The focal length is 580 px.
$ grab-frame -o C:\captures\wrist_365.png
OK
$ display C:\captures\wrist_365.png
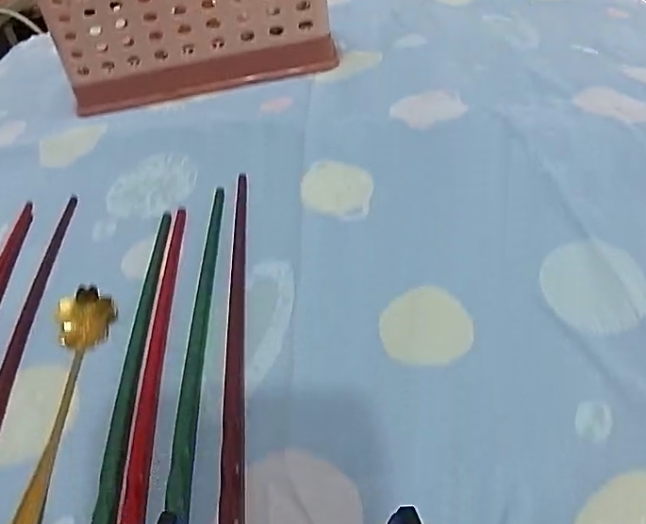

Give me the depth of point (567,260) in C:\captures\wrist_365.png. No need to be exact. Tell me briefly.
It's 9in away.

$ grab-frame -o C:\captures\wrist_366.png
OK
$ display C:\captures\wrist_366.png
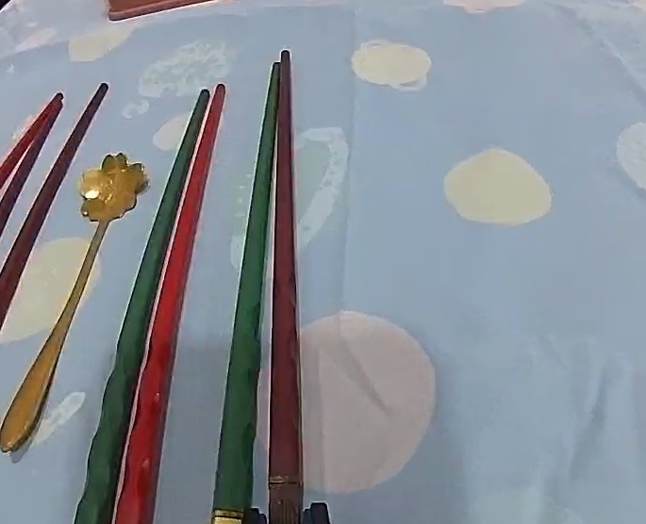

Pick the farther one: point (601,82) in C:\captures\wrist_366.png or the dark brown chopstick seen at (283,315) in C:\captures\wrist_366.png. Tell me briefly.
Farther: point (601,82) in C:\captures\wrist_366.png

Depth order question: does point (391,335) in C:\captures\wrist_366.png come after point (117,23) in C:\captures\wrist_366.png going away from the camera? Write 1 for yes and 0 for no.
0

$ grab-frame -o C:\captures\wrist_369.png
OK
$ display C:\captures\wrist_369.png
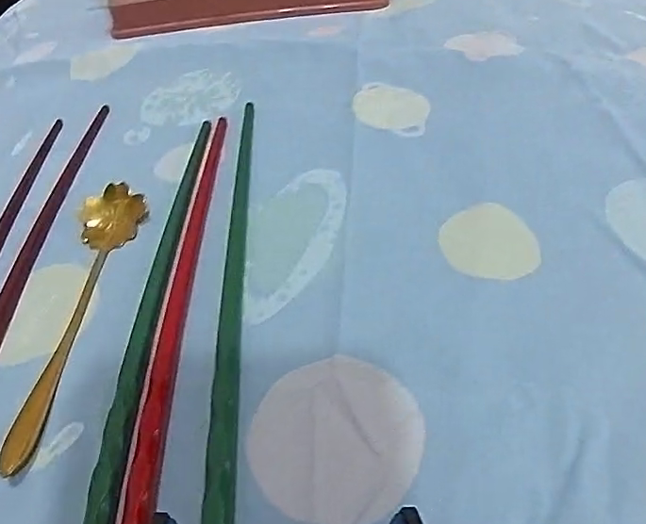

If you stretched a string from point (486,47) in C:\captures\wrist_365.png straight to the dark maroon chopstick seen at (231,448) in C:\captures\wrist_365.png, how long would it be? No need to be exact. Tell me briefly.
Approximately 12in.

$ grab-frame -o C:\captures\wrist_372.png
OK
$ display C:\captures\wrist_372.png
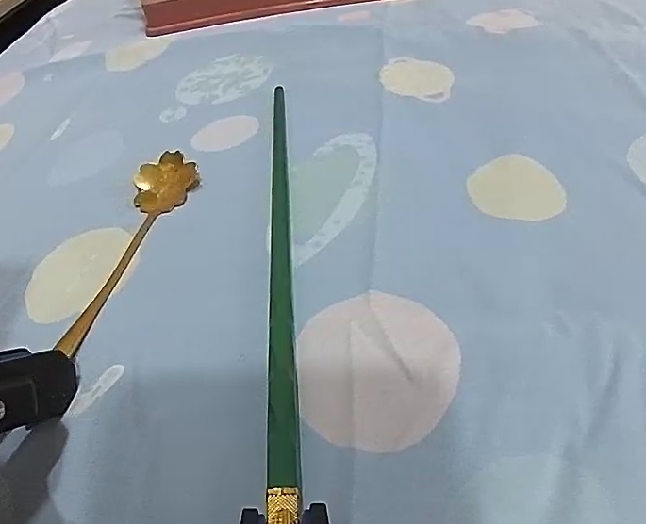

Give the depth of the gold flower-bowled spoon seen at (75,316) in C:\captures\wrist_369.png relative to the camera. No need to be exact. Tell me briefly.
I'd estimate 7in.

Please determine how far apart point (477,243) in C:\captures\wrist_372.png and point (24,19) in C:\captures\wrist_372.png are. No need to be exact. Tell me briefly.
Roughly 26in.

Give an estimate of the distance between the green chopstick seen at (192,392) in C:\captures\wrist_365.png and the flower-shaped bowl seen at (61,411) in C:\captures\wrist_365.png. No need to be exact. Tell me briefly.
2in

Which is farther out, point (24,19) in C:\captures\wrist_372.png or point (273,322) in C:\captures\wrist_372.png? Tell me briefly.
Point (24,19) in C:\captures\wrist_372.png is farther.

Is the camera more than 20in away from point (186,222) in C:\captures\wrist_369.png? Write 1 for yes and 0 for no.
0

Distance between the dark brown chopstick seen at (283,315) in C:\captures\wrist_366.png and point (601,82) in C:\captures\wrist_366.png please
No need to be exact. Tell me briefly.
The distance is about 6in.

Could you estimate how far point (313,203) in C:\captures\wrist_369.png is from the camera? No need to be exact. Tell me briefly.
It's about 8in away.

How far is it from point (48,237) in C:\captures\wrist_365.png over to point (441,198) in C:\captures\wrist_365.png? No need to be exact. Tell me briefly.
I get 8in.

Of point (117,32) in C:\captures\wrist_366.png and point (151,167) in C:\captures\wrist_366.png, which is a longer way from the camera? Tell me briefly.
Point (117,32) in C:\captures\wrist_366.png is more distant.

